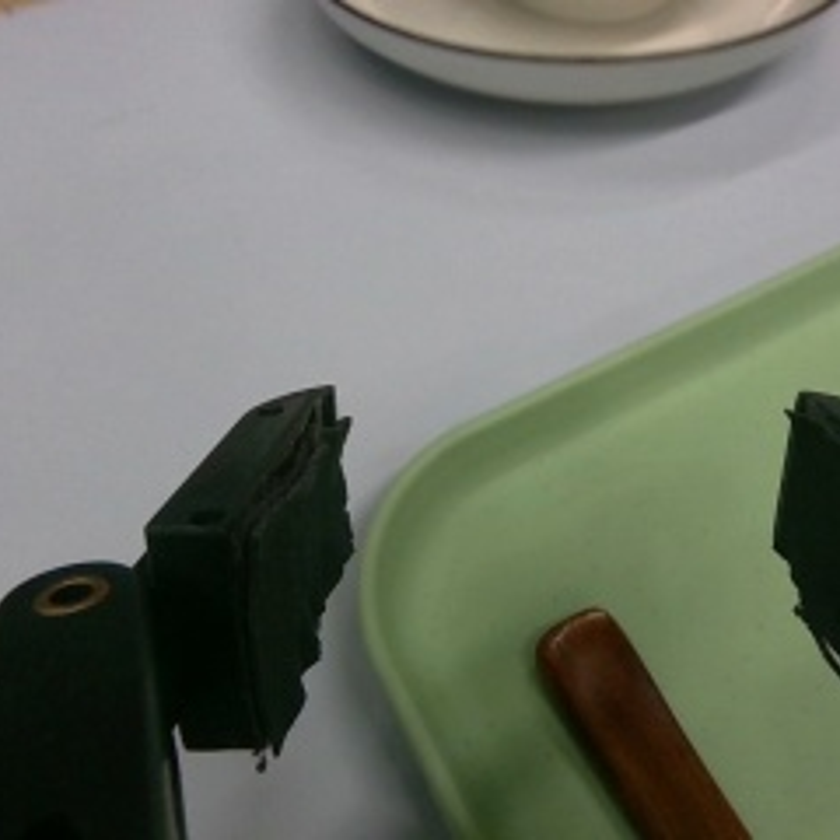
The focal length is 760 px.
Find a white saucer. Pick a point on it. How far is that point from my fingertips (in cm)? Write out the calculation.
Where the fingertips would meet: at (562, 464), depth ≈ 11.2 cm
White saucer: at (593, 71), depth ≈ 18.7 cm
Ahead = object depth - fingertip depth = 18.7 - 11.2 = 7.5 cm
Right of the fingertips ≈ 1.5 cm
Down from the fingertips ≈ -9.3 cm
Total distance = √(ahead² + right² + down²) = √(7.5² + 1.5² + (-9.3)²) = 12.0 cm
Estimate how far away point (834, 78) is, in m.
0.233
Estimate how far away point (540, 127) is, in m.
0.218
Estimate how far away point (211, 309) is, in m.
0.179
